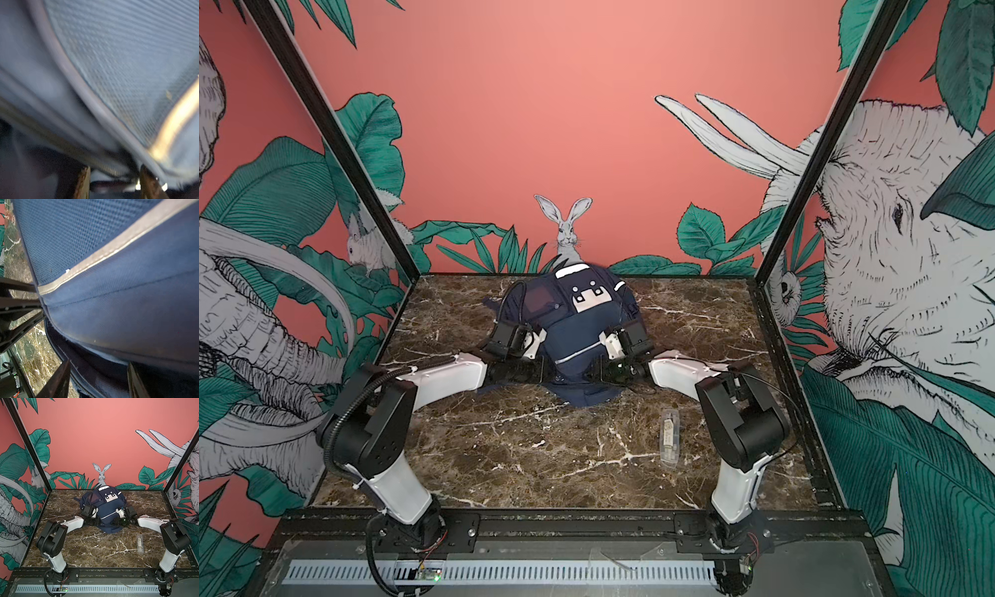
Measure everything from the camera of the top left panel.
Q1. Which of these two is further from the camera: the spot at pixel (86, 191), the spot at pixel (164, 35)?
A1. Between the spot at pixel (86, 191) and the spot at pixel (164, 35), the object deeper in the scene is the spot at pixel (86, 191).

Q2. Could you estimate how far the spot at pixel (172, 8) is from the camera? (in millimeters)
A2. The z-distance from the camera to the spot at pixel (172, 8) is 63 mm.

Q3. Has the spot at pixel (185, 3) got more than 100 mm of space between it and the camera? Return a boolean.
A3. False

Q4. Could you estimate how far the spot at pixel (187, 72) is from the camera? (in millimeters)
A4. From the viewpoint of this photo, the spot at pixel (187, 72) is 73 mm away.

